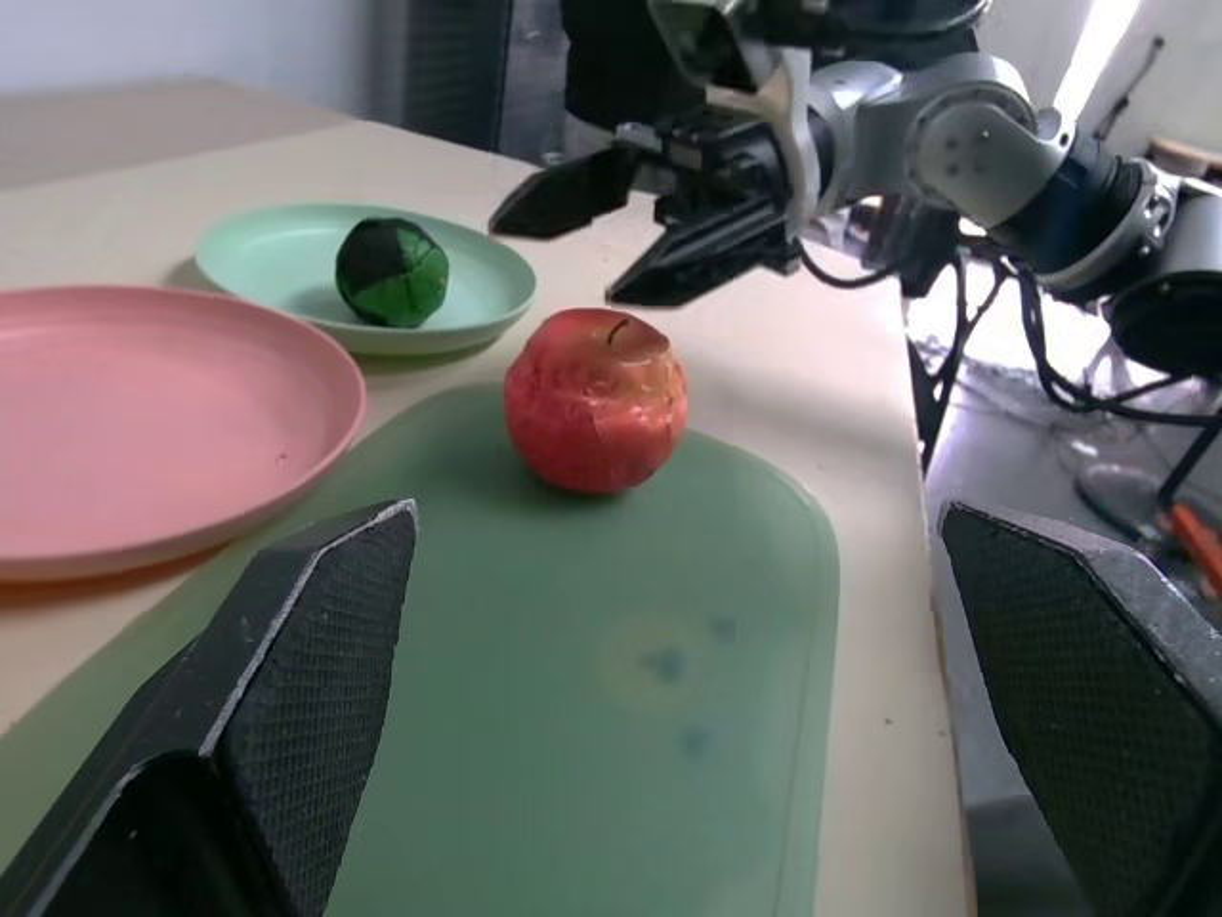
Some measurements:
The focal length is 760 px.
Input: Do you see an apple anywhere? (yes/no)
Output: Yes
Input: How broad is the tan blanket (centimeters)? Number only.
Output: Not in frame
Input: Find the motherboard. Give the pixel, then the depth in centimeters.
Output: Not in the image
